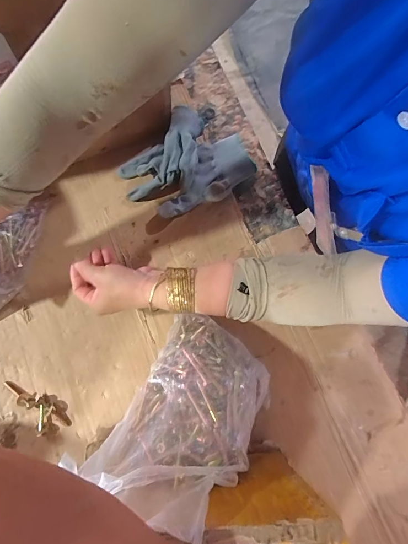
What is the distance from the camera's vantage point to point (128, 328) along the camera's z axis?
43.1cm

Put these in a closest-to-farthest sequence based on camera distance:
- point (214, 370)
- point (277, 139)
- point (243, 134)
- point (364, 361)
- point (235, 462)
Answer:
point (235, 462), point (214, 370), point (364, 361), point (243, 134), point (277, 139)

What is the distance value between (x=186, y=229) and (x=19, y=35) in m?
0.28

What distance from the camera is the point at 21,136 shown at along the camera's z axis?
0.25 m

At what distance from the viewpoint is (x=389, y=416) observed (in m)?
0.43

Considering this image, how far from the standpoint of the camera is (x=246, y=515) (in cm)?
24.6

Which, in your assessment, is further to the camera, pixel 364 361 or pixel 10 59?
pixel 364 361

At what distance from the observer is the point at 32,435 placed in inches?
15.38

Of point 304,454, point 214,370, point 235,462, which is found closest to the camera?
point 235,462

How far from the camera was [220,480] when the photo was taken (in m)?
0.28

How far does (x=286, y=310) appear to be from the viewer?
334mm

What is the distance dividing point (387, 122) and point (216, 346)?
0.857 ft

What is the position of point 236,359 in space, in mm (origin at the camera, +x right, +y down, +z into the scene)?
(37, 104, 364)

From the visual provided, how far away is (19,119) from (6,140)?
2.1 cm

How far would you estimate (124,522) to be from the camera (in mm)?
173

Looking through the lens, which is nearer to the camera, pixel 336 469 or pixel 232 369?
pixel 232 369

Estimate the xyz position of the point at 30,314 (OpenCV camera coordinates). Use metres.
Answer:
(-0.248, 0.062, 0.426)

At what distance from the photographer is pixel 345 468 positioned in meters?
0.41

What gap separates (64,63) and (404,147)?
0.799 ft

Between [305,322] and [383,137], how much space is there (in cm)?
18.6

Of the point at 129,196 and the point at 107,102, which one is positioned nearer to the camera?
the point at 107,102

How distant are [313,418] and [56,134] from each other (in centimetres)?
44.5

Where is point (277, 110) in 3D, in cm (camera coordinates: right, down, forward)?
(34.6, -77.3, 156.2)
